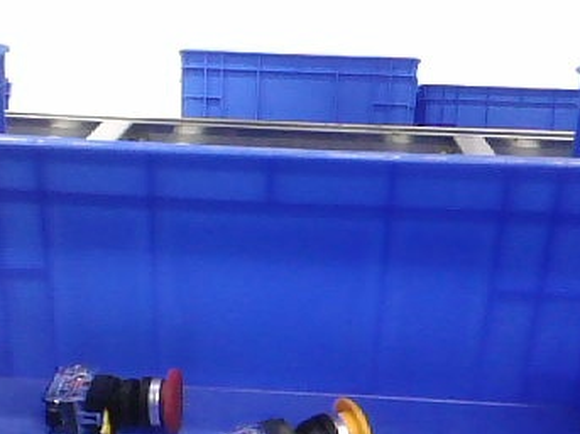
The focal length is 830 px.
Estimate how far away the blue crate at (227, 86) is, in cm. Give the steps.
Actual size: about 41.6 cm
Opposite edges: (184, 83), (415, 91)
Size in pixels = sqrt((415 - 184)^2 + (91 - 83)^2) = 231 px
Depth = focal length * actual size / size in pixels = 830 * 41.6 / 231 = 149.5 cm
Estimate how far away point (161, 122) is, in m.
1.15
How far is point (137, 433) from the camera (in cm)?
49.3
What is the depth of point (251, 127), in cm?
114.8
